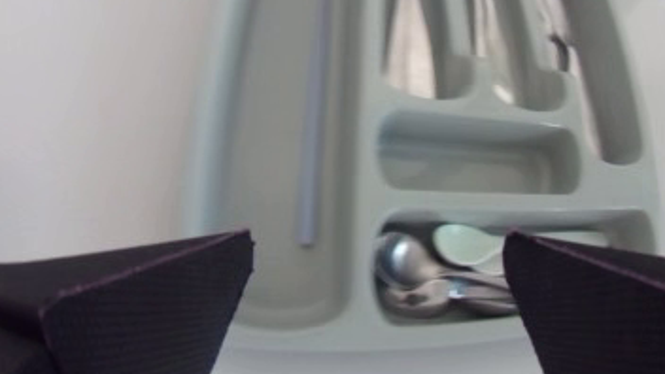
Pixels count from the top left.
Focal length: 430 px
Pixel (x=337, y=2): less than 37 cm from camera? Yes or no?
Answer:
yes
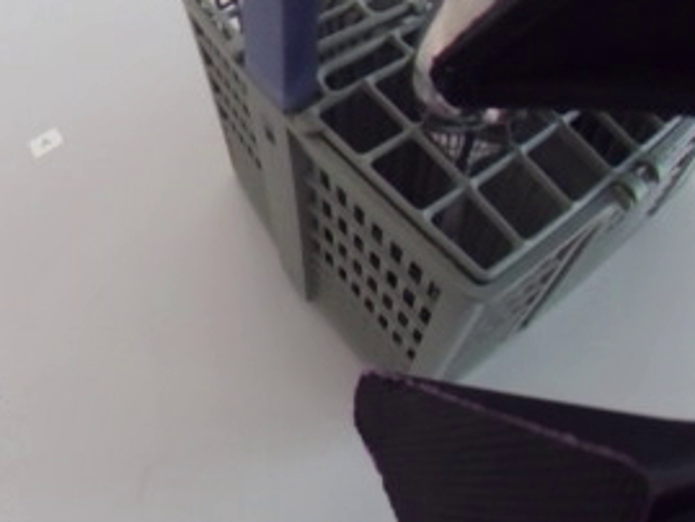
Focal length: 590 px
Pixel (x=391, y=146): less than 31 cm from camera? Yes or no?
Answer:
yes
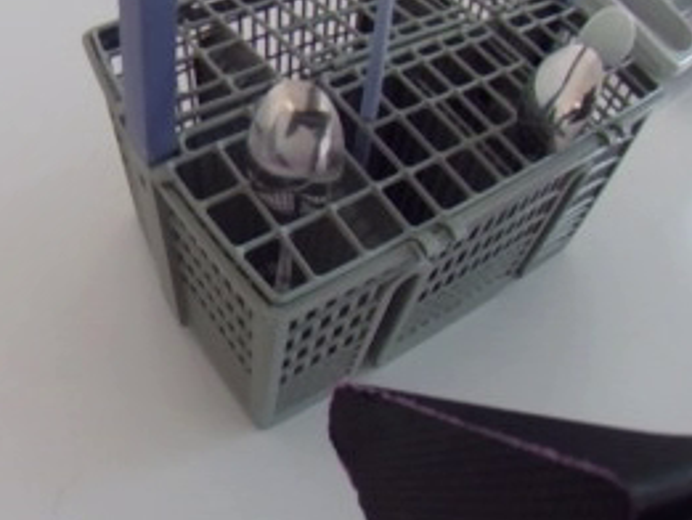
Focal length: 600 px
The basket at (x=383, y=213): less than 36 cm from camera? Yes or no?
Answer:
yes
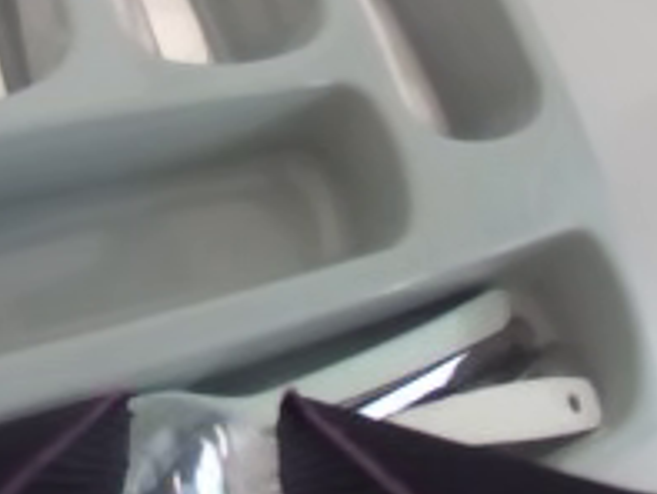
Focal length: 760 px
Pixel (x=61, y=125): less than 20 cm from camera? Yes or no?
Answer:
yes
